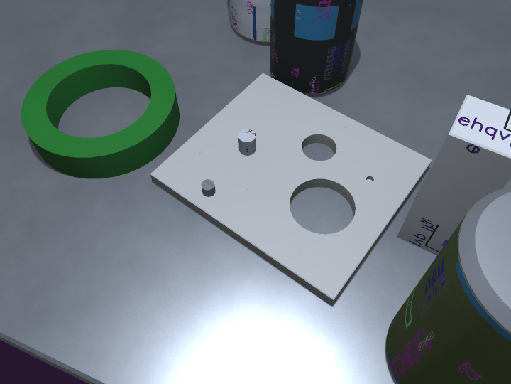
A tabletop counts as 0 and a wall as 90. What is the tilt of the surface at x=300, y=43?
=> 90°
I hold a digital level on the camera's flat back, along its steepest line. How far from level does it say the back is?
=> 34°
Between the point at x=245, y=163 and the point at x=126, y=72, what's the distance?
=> 5 in
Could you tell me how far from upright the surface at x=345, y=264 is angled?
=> 90°
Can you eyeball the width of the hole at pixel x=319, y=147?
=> 1 in
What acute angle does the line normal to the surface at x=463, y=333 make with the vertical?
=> 90°
